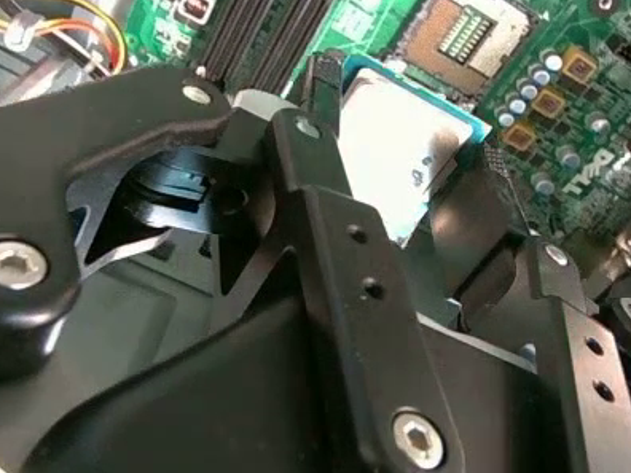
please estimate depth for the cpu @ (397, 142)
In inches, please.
Estimated at 5.8 in.
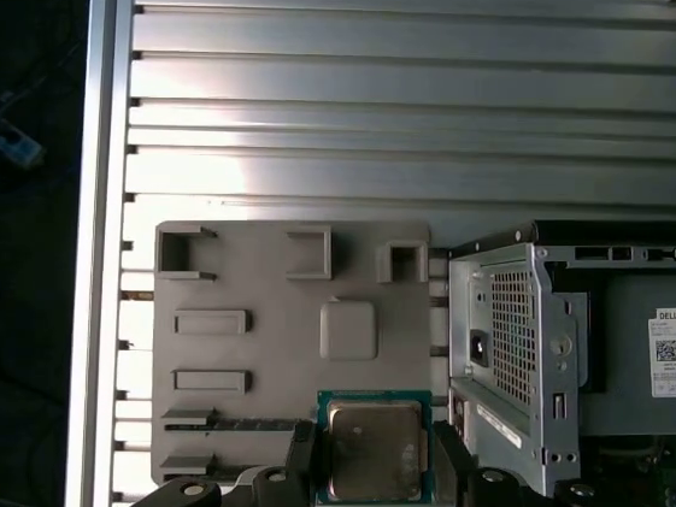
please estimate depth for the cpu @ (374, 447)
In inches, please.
Estimated at 6.0 in.
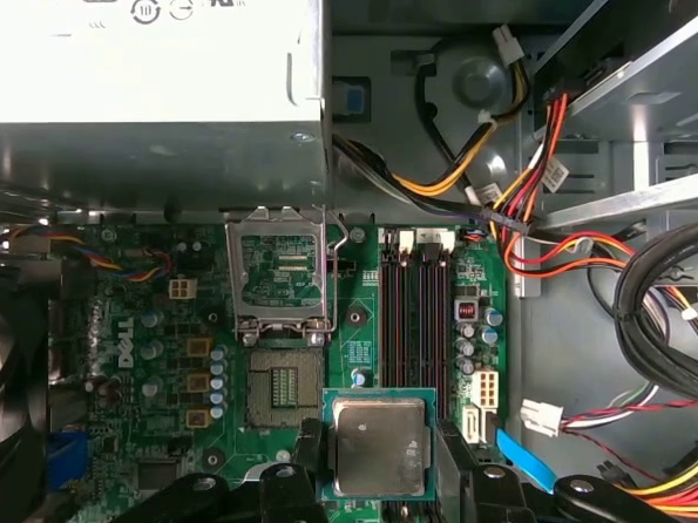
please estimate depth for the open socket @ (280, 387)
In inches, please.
Estimated at 9.5 in.
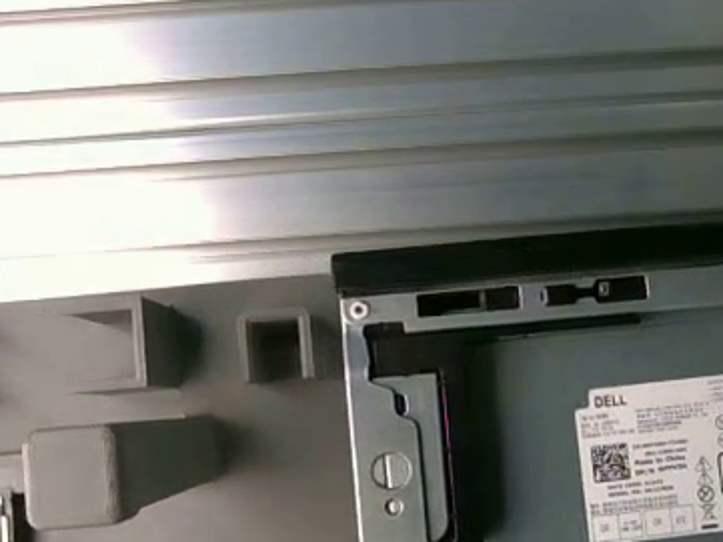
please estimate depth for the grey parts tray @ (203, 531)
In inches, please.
Estimated at 14.2 in.
